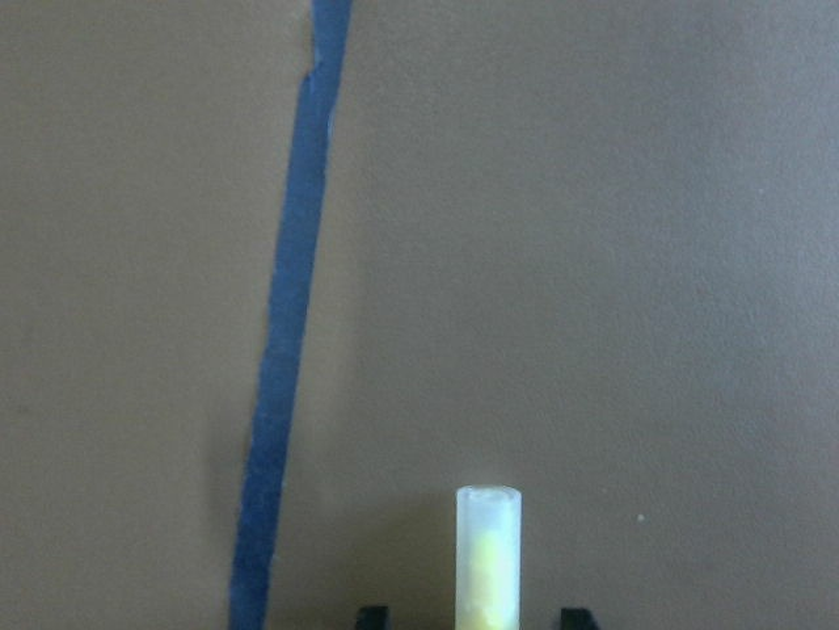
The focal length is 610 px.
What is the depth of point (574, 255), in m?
0.157
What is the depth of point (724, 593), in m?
0.157
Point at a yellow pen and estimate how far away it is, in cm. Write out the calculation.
Position in the image: (489, 551)
Opposite edges: (455, 558), (521, 558)
Size in pixels = 521 − 455 = 66 px
Physical size ≈ 1.6 cm
Depth = focal length × physical size ÷ size in pixels = 610 × 1.6 ÷ 66 = 14.8 cm
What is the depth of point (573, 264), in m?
0.157
